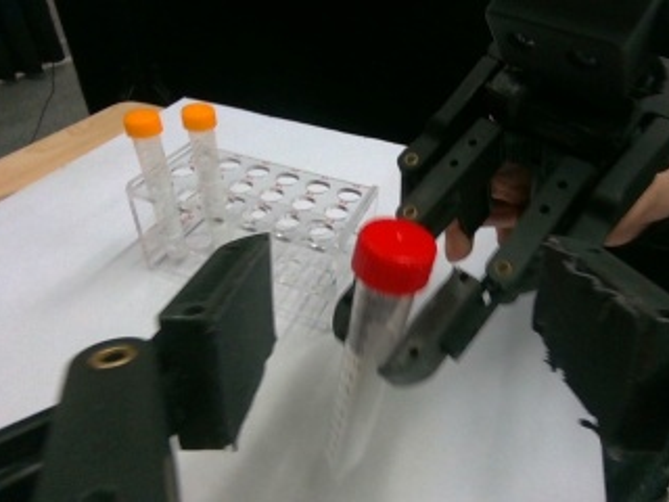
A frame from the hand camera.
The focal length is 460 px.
The orange cap @ 199,111 is the target. Does the red cap @ 396,247 need to go farther from the camera or closer to it to reach it? Answer with one word. -> farther
Which direction must the orange cap @ 199,111 be moved, horizontally, to be centred in the photograph? -> right
Is the red cap @ 396,247 more than 0.045 m in width? -> no
Which direction, right or left, gets the orange cap @ 199,111 over to the red cap @ 396,247? -> right
Starting from the orange cap @ 199,111, which way in the image do you go to reach the red cap @ 396,247: up or down? -> down
